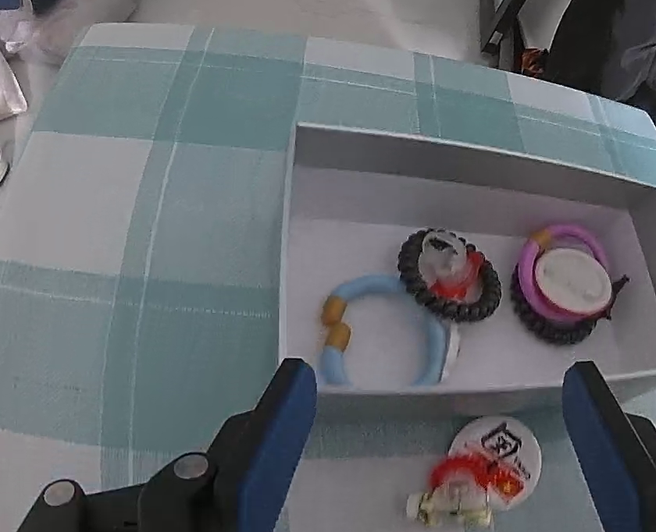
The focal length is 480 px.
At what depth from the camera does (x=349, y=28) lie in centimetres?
100.1

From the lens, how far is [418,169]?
7.64 inches

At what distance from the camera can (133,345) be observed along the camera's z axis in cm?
18.6

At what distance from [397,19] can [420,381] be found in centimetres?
108.2

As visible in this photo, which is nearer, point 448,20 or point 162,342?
point 162,342

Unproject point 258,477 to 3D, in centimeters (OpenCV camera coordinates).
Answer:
(-1.4, 3.8, 8.1)

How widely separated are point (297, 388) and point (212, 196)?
0.138 metres

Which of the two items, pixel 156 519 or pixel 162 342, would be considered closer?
pixel 156 519

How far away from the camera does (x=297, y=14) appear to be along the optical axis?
39.16 inches

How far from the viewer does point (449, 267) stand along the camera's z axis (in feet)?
0.682

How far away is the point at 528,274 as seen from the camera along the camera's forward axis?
21.3 centimetres

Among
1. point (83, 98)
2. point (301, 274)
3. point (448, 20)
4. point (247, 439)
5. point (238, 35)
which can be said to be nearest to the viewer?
point (247, 439)

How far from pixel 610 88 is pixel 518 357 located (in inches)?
15.26

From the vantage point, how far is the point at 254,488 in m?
0.079

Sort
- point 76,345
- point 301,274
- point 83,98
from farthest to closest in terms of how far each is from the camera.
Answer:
point 83,98, point 301,274, point 76,345

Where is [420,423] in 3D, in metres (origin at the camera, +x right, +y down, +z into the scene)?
(0.037, 0.066, 0.191)

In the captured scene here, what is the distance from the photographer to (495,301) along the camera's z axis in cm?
20.7

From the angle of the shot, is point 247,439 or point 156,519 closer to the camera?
point 156,519

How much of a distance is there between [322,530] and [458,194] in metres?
0.155

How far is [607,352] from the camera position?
8.47 inches

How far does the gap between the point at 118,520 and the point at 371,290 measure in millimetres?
152

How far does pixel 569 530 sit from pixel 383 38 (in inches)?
41.20

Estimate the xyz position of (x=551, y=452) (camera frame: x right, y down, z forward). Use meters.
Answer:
(0.099, 0.088, 0.192)
